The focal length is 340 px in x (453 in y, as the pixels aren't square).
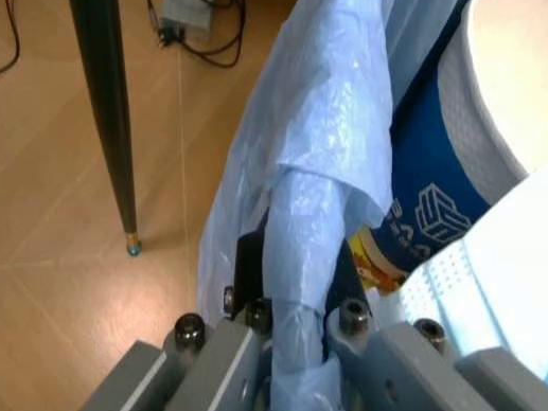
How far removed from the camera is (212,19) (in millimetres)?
953

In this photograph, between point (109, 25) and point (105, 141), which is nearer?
point (109, 25)

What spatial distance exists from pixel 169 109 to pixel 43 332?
47.0 centimetres

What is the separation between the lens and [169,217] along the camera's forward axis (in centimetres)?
79.0

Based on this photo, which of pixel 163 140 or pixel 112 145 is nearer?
pixel 112 145

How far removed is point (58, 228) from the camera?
0.729 meters

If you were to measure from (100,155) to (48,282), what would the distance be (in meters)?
0.242

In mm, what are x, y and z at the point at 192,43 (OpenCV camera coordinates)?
(-219, -323, 918)

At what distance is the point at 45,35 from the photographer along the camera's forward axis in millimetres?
837

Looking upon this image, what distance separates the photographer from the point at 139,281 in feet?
2.423

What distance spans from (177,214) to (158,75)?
0.287 m

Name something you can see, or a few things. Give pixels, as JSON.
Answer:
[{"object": "blue liner bag", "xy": [331, 128]}]

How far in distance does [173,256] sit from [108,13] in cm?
50.6

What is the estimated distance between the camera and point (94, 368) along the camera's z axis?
677 mm

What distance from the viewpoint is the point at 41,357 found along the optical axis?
0.659 m

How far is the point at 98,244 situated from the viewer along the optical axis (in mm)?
739

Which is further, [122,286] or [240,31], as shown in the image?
[240,31]

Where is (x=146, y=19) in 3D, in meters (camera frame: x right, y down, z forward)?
(-0.340, -0.372, 0.911)
